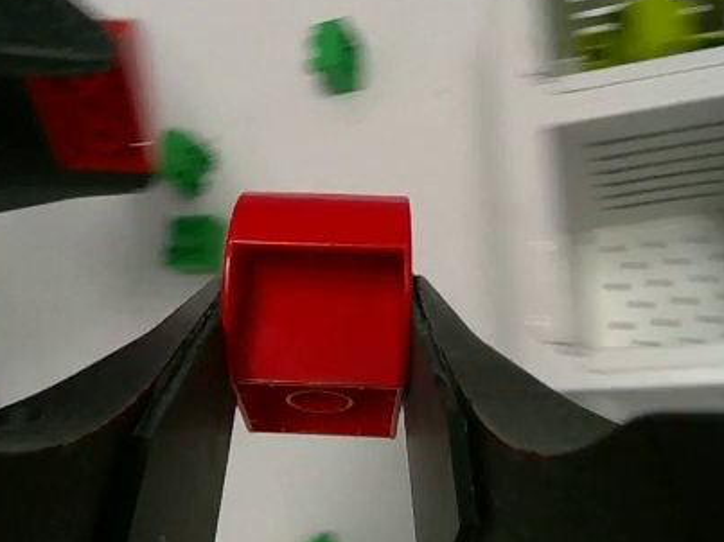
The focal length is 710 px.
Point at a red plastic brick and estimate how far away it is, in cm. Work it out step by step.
Pixel: (318, 264)
Edges: (224, 311), (411, 318)
Apparent span = sqrt((411 - 224)^2 + (318 - 311)^2) = 187 px
Real span: about 3.3 cm
Depth = focal length * real span / apparent span = 710 * 3.3 / 187 = 12.5 cm
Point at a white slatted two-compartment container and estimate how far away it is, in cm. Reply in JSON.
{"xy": [688, 261], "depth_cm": 29.8}
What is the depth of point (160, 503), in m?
0.08
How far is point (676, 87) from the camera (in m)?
0.22
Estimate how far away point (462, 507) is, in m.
0.07
